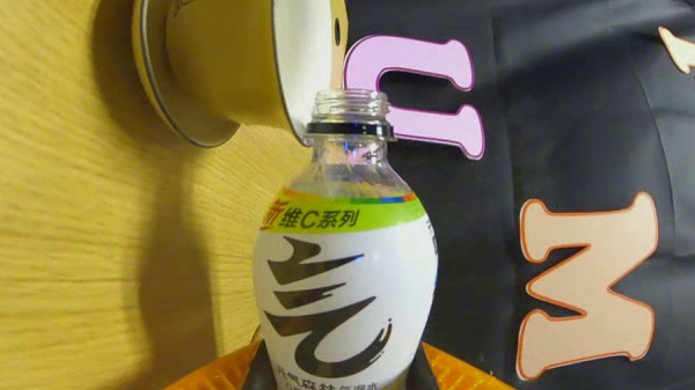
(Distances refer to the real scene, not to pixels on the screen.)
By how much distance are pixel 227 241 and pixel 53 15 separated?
0.200 m

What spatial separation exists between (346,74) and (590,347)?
0.815m

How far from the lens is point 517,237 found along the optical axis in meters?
0.618

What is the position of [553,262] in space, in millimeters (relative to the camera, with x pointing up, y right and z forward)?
(-143, 377, 599)

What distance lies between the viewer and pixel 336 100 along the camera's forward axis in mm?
118

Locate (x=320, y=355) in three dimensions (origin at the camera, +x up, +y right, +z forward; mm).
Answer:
(-58, -9, 107)

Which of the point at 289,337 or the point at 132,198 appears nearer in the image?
the point at 289,337

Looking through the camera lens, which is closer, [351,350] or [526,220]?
[351,350]

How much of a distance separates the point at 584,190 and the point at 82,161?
768 millimetres

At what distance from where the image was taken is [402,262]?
10.6 cm

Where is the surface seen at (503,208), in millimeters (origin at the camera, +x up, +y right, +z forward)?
(-30, 283, 634)

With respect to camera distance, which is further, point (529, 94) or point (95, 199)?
point (529, 94)

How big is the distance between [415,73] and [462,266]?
445 millimetres

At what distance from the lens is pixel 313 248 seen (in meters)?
0.101

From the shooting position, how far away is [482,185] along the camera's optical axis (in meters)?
0.648

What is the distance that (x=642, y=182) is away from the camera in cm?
60.2

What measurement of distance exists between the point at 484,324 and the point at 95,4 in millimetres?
710

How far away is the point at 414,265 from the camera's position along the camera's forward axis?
109 mm

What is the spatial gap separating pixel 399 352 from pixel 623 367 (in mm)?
790

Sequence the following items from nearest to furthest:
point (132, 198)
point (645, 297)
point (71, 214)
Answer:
point (71, 214)
point (132, 198)
point (645, 297)

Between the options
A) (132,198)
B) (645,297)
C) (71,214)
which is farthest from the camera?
(645,297)

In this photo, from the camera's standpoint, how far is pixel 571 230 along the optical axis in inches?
23.38

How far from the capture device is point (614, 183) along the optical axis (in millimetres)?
619
